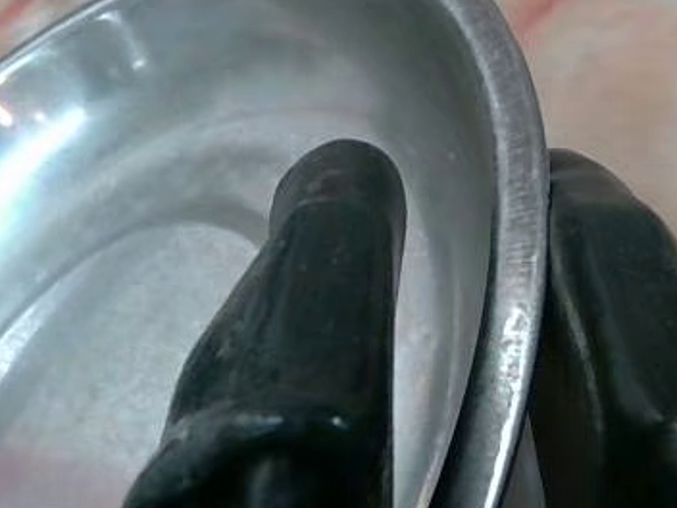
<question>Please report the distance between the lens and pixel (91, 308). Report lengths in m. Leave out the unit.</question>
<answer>0.18</answer>
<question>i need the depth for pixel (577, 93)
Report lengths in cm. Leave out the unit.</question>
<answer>16</answer>
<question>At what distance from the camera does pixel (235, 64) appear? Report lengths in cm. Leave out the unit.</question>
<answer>17</answer>
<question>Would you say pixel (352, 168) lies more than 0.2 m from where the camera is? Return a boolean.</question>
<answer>False</answer>
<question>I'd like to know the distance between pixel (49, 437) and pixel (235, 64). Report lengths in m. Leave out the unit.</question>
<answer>0.09</answer>
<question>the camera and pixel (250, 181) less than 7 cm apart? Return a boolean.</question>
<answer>False</answer>
